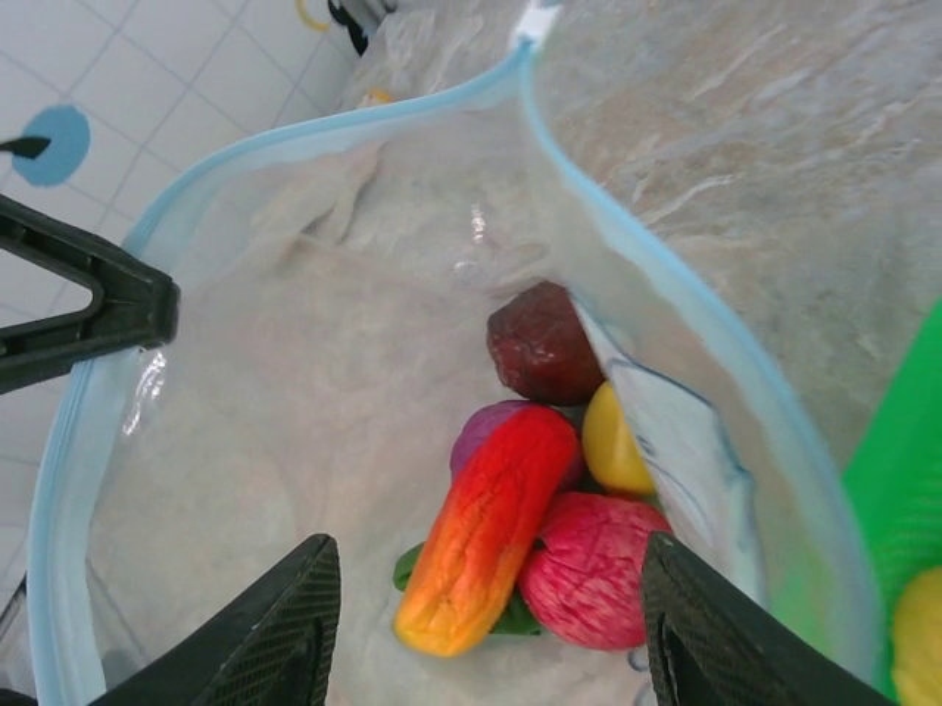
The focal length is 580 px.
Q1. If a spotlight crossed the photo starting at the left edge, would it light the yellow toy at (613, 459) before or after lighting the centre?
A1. after

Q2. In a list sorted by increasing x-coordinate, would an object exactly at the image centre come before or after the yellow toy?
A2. before

